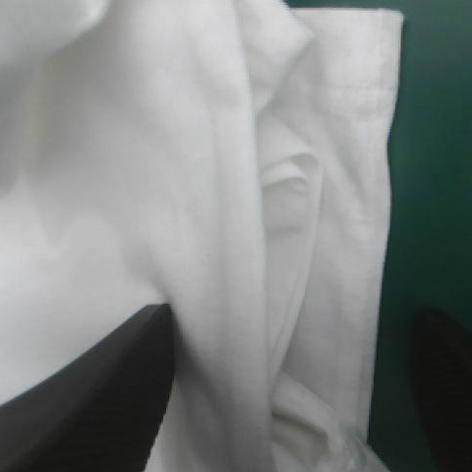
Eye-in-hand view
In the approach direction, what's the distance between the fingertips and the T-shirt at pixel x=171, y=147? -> 16 mm
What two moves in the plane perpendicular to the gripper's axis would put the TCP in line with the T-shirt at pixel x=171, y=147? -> left by 30 mm, up by 46 mm
